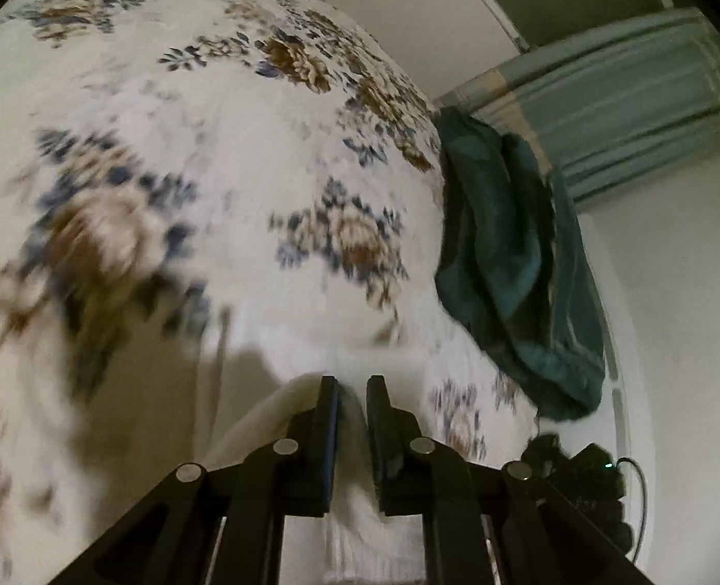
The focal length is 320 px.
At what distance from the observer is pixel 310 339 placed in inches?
11.88

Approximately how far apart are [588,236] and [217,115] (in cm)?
162.7

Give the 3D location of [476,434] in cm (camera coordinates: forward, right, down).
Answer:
(52.8, 22.4, 26.7)

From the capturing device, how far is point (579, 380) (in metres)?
0.714

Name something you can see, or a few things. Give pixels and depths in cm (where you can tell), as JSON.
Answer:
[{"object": "white ribbed knit garment", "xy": [265, 416]}, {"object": "green light", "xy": [609, 466]}, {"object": "dark green cloth", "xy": [507, 255], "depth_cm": 51.3}, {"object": "floral bed sheet", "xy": [224, 147], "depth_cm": 29.9}, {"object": "striped blue-grey fabric", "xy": [631, 101]}]

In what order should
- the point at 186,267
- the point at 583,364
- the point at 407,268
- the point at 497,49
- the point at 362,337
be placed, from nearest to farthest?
the point at 186,267 < the point at 362,337 < the point at 407,268 < the point at 583,364 < the point at 497,49

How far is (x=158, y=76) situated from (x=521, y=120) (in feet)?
4.590

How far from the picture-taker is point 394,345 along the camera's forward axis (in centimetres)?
41.3

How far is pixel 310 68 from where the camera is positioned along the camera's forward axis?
48.1 centimetres

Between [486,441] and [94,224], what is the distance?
2.258ft

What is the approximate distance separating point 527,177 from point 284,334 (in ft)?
2.249

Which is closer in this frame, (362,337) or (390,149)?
(362,337)

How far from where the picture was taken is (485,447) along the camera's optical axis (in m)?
0.543

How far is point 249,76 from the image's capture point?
1.178 ft

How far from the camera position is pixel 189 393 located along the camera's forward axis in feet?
0.639

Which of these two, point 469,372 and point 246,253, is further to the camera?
point 469,372

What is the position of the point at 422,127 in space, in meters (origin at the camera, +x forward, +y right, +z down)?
(0.801, 0.182, -0.469)

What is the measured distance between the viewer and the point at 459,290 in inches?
22.28
